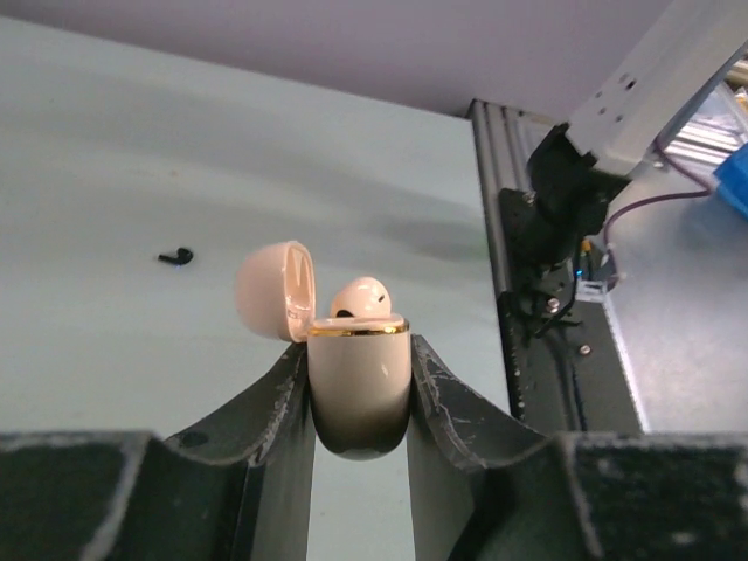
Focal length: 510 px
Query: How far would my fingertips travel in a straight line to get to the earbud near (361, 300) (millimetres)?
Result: Distance is 32 millimetres.
